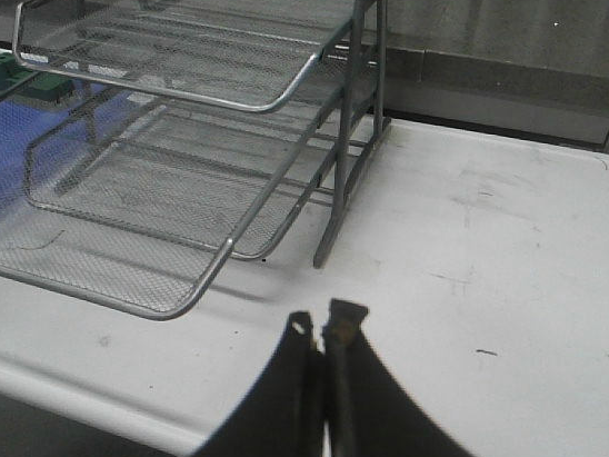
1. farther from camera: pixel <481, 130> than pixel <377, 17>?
yes
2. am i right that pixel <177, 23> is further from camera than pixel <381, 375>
yes
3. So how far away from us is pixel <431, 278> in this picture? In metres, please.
0.479
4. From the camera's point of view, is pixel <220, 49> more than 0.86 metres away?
no
